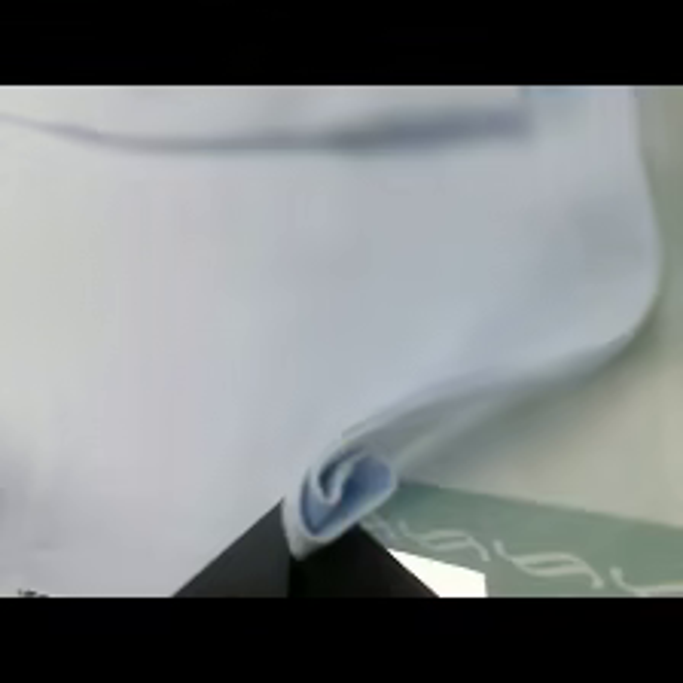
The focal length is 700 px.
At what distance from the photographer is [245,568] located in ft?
0.465

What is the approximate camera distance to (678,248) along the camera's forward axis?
15.1 centimetres

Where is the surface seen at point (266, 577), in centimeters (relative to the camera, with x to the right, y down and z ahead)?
(-0.6, 3.9, 13.8)

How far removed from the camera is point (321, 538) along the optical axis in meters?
0.162

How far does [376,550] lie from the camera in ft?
0.504

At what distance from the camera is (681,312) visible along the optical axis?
0.158 meters

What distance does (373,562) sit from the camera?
146mm

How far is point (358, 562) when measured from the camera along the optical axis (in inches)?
5.76

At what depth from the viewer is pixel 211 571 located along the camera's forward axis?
0.140 m

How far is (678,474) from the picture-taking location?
0.171m
